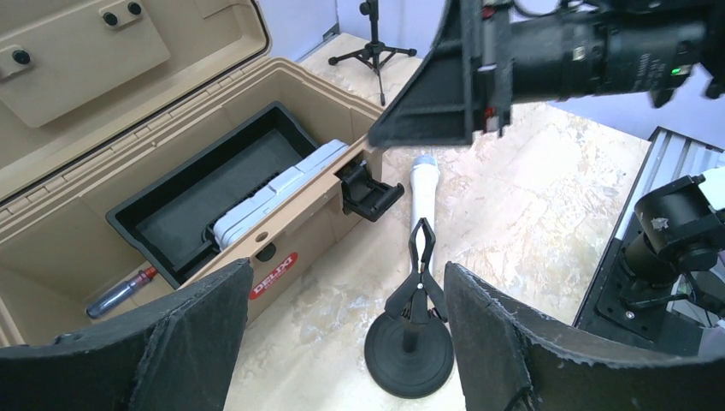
how far is the small knob seen at (21, 57) away from the gripper tips
A: 63.3 cm
B: 93.9 cm
C: 42.7 cm
C

